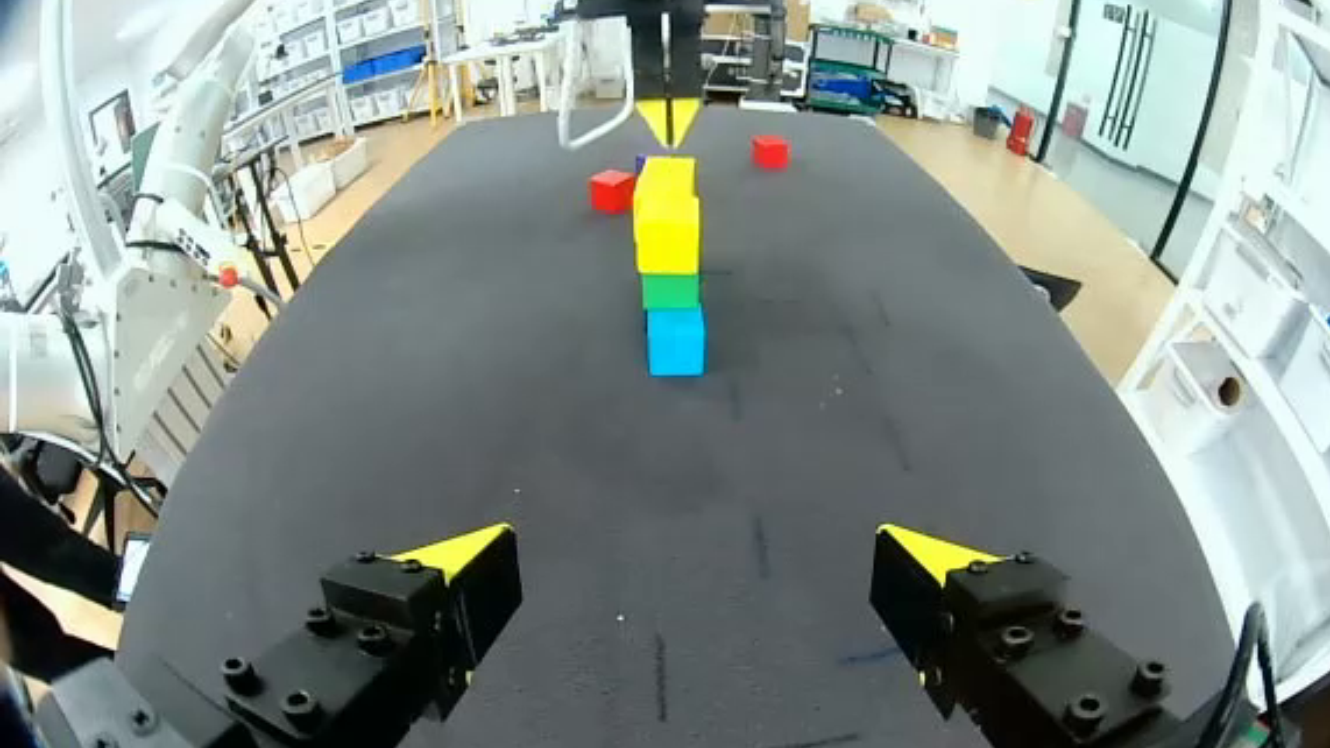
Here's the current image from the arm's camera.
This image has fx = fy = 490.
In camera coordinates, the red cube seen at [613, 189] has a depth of 410 mm.
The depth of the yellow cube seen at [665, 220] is 229 mm.
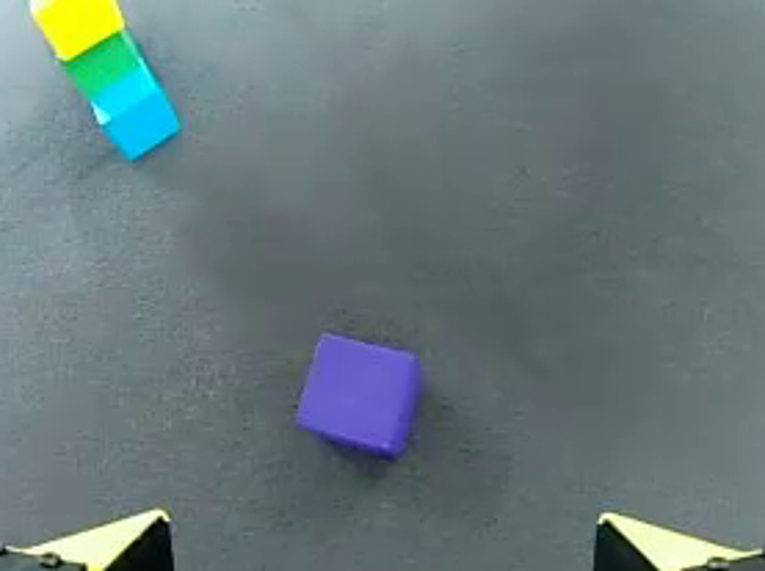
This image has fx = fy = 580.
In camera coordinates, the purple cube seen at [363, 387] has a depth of 173 mm.
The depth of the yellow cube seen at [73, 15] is 185 mm.
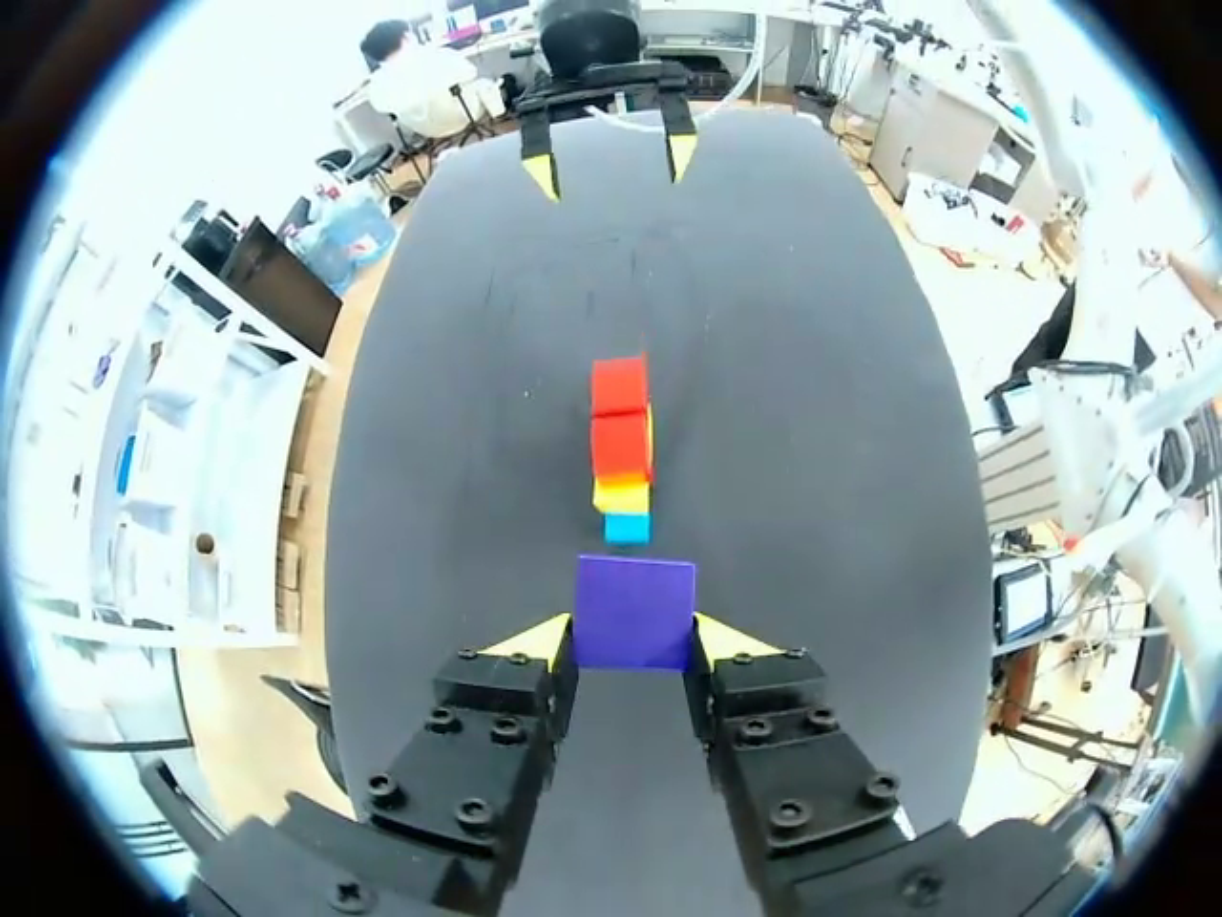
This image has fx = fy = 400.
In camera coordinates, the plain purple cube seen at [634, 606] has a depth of 94 mm.
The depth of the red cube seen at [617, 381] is 221 mm.
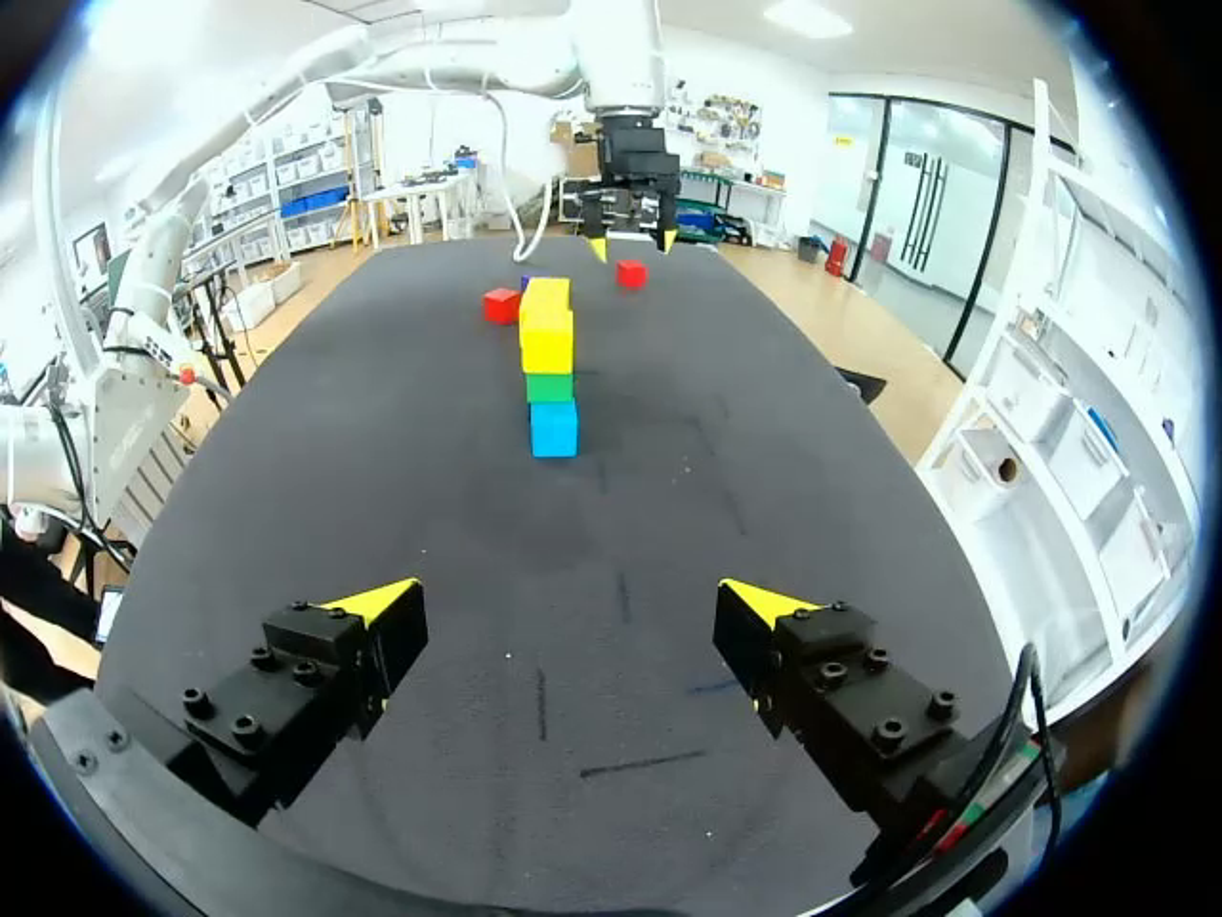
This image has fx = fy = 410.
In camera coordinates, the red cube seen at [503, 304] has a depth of 410 mm.
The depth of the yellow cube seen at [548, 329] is 229 mm.
